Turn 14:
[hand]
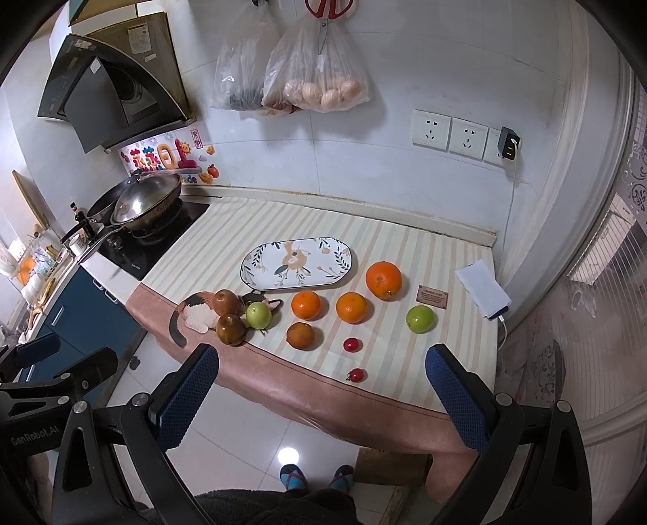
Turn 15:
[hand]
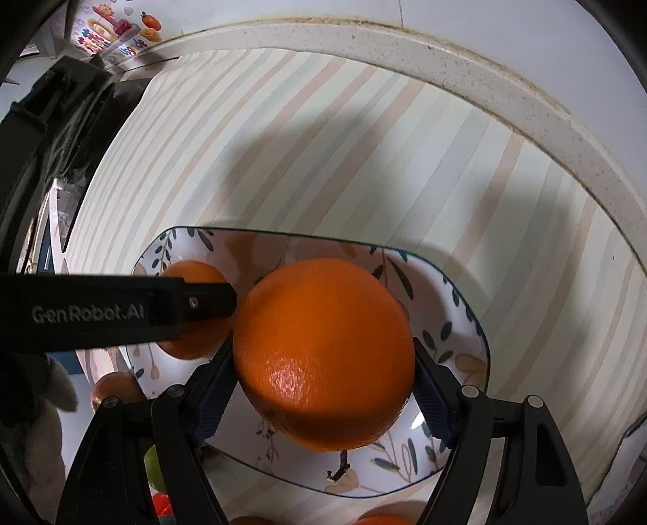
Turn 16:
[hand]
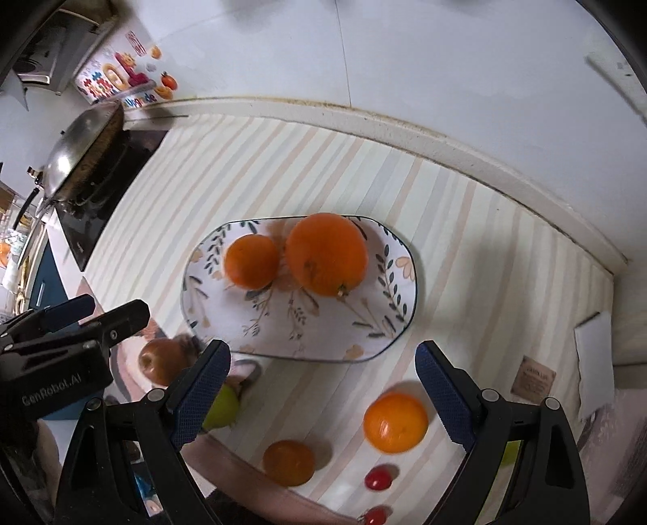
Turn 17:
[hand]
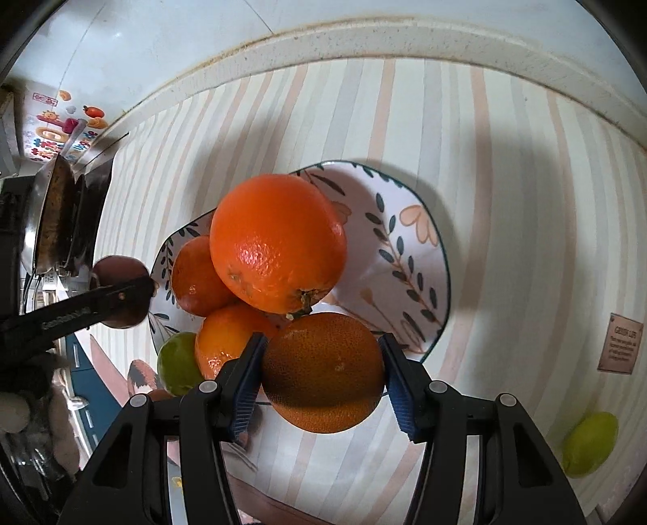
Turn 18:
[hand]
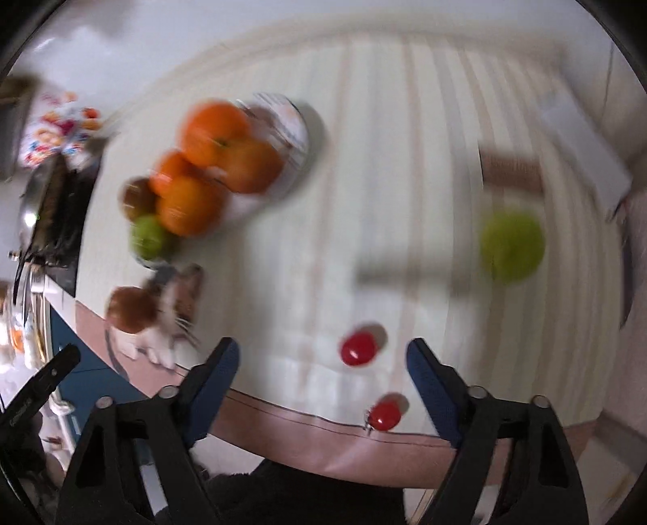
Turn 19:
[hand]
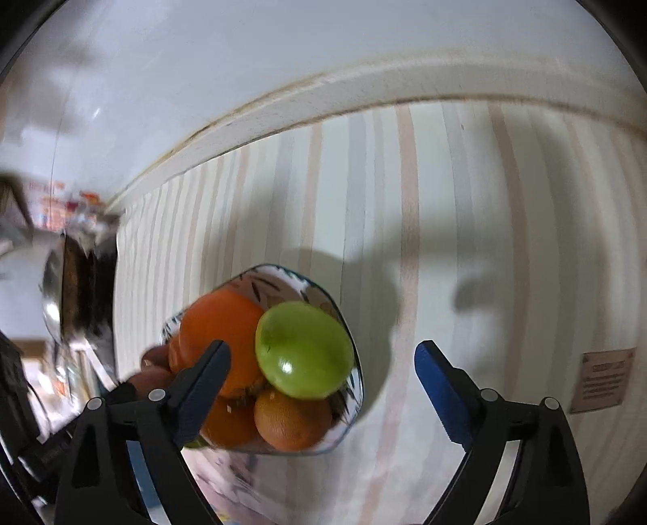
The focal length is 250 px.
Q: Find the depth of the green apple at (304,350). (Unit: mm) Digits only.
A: 120
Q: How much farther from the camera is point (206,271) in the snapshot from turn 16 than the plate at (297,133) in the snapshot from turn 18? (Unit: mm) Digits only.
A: 86
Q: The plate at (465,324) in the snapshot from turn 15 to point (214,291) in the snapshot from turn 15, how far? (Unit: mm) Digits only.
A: 145
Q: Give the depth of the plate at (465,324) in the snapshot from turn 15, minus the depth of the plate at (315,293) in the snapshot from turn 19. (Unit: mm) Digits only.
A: -42
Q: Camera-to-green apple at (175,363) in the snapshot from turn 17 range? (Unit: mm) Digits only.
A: 157
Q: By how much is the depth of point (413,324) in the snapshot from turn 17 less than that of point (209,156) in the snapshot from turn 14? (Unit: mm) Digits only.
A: 651
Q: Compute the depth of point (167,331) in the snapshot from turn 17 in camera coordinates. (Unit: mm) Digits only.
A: 222
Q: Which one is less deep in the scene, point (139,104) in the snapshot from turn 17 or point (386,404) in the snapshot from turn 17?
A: point (386,404) in the snapshot from turn 17
